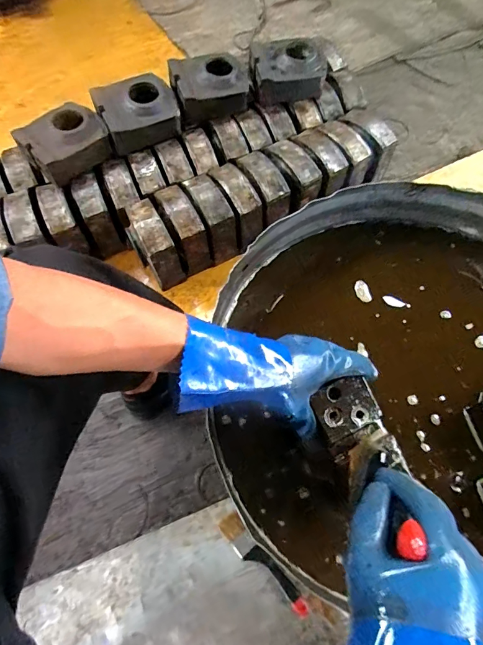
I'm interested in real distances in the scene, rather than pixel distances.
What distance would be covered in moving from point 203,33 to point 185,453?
1551 mm

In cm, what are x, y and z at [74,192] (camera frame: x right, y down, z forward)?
(-40.9, -31.9, 94.6)

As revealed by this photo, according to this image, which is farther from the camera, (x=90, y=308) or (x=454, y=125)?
(x=454, y=125)

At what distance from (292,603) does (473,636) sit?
557 millimetres

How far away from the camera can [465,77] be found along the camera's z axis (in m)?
1.382

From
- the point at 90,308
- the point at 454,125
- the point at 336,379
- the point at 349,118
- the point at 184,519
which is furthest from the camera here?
the point at 454,125

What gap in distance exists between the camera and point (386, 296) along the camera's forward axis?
609 millimetres

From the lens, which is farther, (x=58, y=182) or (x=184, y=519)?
(x=58, y=182)

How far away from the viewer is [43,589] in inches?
28.66

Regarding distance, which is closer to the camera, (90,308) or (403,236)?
(90,308)

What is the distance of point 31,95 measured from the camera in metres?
1.388

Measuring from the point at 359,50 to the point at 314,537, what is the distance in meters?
1.693

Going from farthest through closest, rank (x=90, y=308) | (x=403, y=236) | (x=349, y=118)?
1. (x=349, y=118)
2. (x=403, y=236)
3. (x=90, y=308)

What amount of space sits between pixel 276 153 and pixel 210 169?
0.173m

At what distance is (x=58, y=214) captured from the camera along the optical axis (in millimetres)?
917

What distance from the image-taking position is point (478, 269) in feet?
2.076

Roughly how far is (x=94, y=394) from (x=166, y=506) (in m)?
0.434

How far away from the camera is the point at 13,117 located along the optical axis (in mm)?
1386

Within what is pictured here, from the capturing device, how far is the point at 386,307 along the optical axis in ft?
1.990

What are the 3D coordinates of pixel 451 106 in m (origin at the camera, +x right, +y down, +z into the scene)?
(0.710, -0.731, 1.307)

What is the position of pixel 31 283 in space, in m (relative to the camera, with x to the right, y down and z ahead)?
(-0.170, -0.031, 0.313)

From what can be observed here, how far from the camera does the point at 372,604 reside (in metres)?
0.239

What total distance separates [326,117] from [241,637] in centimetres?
119.1
